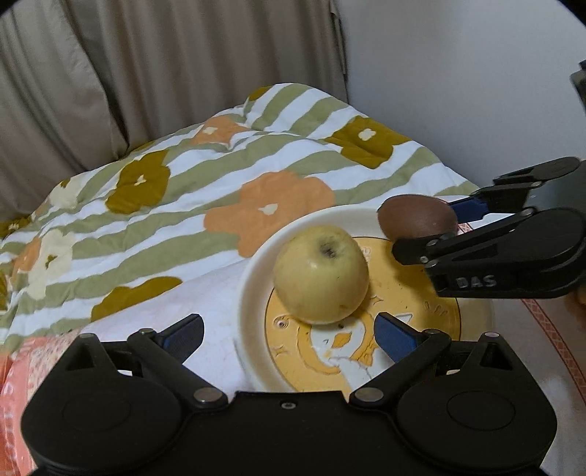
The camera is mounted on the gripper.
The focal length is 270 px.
The camera sees the spot at pixel <363, 312> at a depth of 21.1 cm.
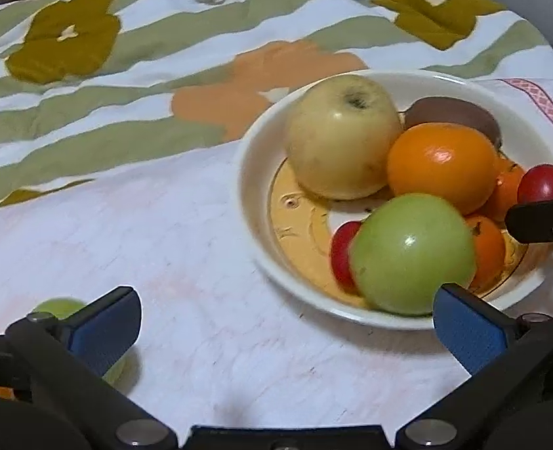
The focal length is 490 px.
The camera sees the spot at pixel <386, 261> at a depth of 20.1 cm.
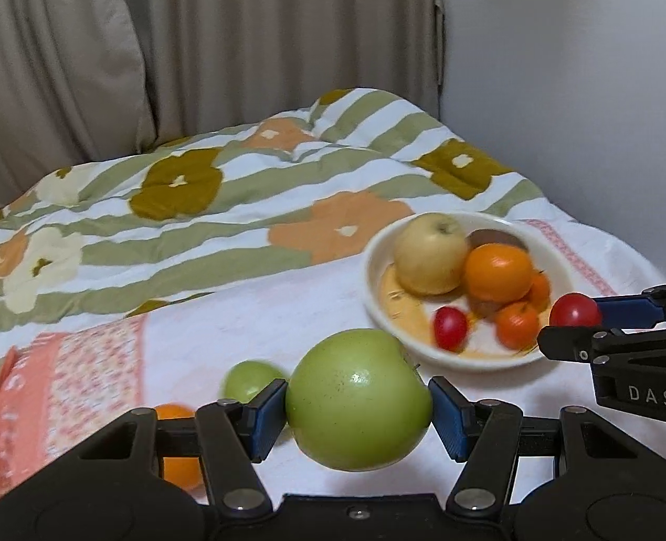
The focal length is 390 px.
The camera sees the spot at pixel <113, 179> at a depth of 98.1 cm.
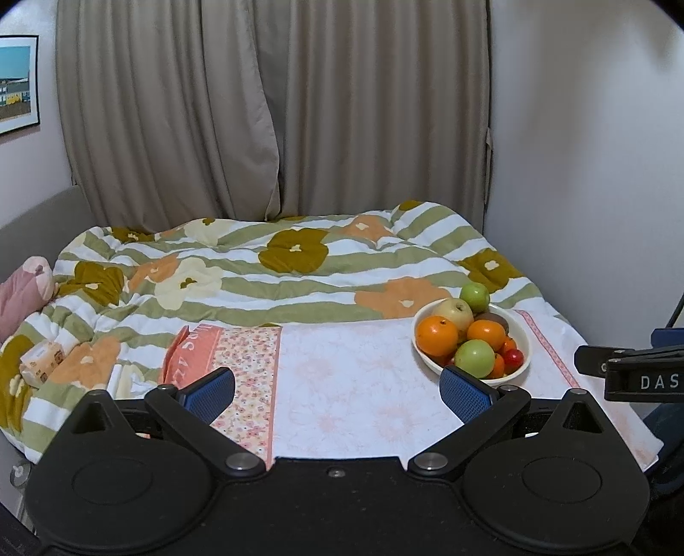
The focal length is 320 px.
The camera sees the spot at pixel <485, 220> at a depth of 152.6 cm.
